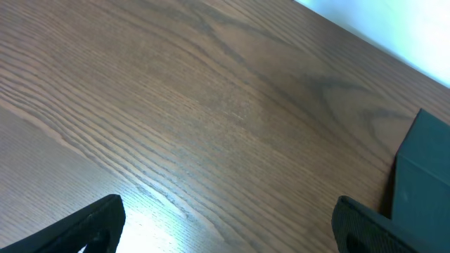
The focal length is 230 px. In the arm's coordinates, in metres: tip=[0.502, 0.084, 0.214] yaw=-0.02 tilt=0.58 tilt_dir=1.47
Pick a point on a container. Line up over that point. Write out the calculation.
Container: at (422, 177)
Where the gripper would land: (217, 171)
Error right in the image: about 0.287 m
Error up in the image: about -0.006 m
Image right, in the arm's axes = (cos(yaw), sin(yaw)) = (cos(-0.02), sin(-0.02)) = (1.000, -0.020)
Image up, in the arm's axes = (-sin(yaw), cos(yaw)) = (0.020, 1.000)
Move = error right * image right + error up * image up = 0.287 * (1.000, -0.020) + (-0.006) * (0.020, 1.000) = (0.287, -0.012) m
Target = tip + move = (0.502, 0.084) + (0.287, -0.012) = (0.789, 0.072) m
Distance to move = sqrt(0.287^2 + (-0.012)^2) = 0.287 m
Already lined up (within 0.02 m)? 0.287 >= 0.02, so no
